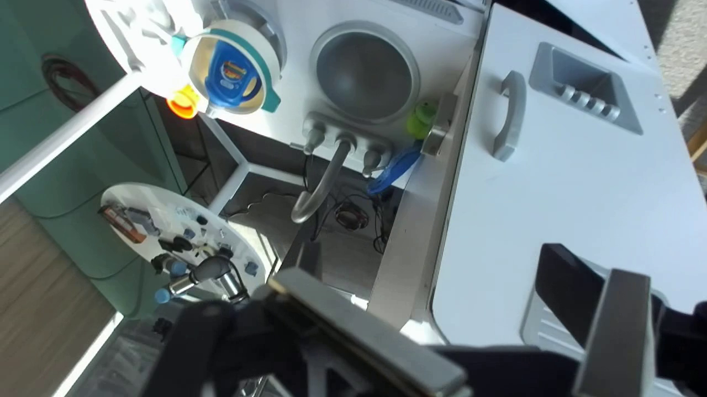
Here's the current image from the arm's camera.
- Is point (307,300) or point (145,84) the nearer one?
- Point (307,300), I think.
- Estimate how far from the lens point (146,126) is. Measure in centimeters.
- Roughly 241.6 centimetres.
- Compute the depth of point (289,114) in camera coordinates. Measure in centimeters.
- 67.5 centimetres.
- What is the distance between the camera and point (549,298), in centimeters?
- Somewhere near 15.4 centimetres.
- Between point (312,143) and point (224,180), which is further from where the shot was taken?
- Point (224,180), it's more distant.
- Can you estimate how far point (312,143) is from point (307,300), in centimeters?
- Looks like 56.3 centimetres.
- I need the actual distance from point (145,84) to point (224,180), not the on-screen one. Measure in centimeters.
- Close to 218.9 centimetres.
